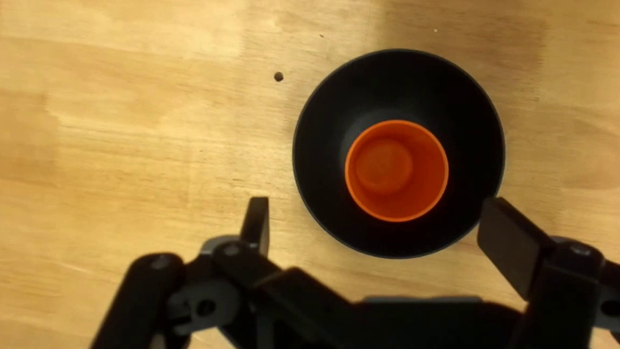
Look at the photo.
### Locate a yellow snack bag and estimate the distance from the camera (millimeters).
This image doesn't seem to have a yellow snack bag in it.

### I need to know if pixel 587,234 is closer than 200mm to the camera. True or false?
false

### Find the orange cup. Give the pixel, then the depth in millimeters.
395,171, 389mm

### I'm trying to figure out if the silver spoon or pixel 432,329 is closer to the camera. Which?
I'd need a view that shows the silver spoon, and this one doesn't.

